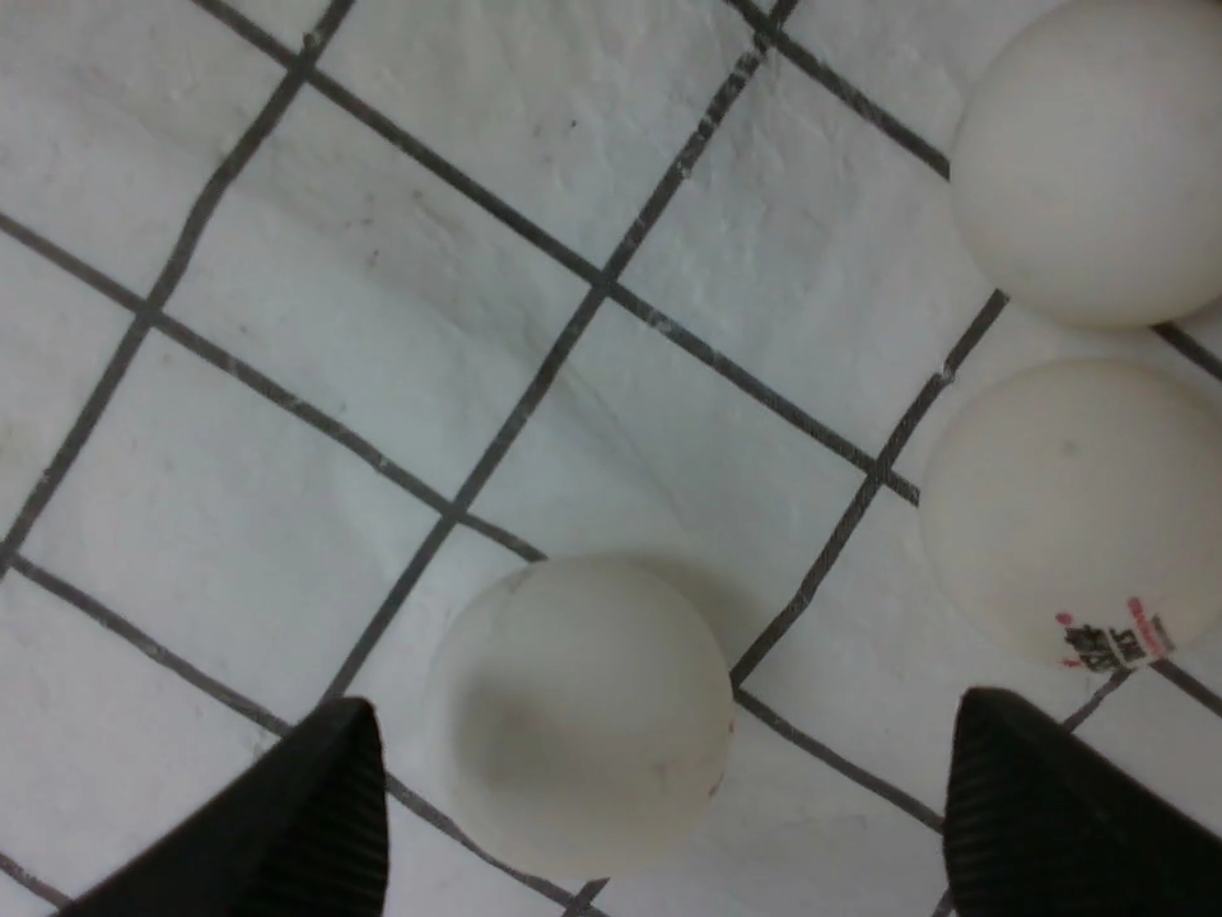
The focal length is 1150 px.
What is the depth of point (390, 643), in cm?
16.6
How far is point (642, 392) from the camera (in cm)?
16.3
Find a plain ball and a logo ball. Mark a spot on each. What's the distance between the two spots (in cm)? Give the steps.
Plain ball: at (582, 712), depth ≈ 14.4 cm
Logo ball: at (1086, 508), depth ≈ 13.3 cm
Offset across the image ≈ 6.4 cm
Depth offset = 14.4 - 13.3 = 1.1 cm
Straight-line distance = sqrt(offset across the image^2 + depth offset^2) = sqrt(6.4^2 + 1.1^2) = 6.5 cm
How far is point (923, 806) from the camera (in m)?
0.177
